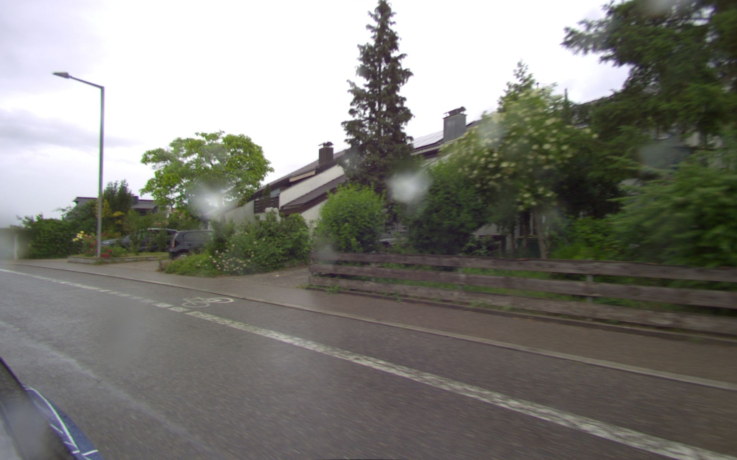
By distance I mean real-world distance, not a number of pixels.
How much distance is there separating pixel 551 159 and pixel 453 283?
3.21m

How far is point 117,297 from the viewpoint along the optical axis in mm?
8788

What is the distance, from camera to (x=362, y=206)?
9074mm

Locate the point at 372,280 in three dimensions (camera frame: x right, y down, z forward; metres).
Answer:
(0.22, 1.13, 8.61)

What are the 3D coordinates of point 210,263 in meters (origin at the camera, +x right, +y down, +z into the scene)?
(-5.28, 1.15, 13.23)

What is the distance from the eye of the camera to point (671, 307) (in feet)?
15.9

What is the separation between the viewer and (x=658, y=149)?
6669 millimetres

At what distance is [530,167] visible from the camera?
305 inches

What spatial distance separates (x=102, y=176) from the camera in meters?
18.2

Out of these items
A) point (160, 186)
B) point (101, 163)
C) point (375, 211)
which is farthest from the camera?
point (160, 186)

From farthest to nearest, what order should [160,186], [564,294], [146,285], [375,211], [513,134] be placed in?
[160,186] > [146,285] > [375,211] > [513,134] > [564,294]

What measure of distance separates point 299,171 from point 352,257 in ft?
71.4

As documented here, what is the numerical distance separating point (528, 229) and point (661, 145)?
4.76 meters

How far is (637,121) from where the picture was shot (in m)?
7.76

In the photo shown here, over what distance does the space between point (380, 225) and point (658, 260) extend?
17.7 feet

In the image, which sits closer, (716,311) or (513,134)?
(716,311)

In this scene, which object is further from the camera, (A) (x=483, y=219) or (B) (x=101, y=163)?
(B) (x=101, y=163)

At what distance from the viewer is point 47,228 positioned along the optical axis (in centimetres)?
2420

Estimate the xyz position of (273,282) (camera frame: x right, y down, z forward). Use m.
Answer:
(-2.44, 1.43, 10.45)

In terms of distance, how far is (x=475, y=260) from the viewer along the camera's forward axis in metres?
6.51

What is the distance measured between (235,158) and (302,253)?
10363 millimetres

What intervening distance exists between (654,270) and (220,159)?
20851 millimetres

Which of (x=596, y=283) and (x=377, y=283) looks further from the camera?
(x=377, y=283)
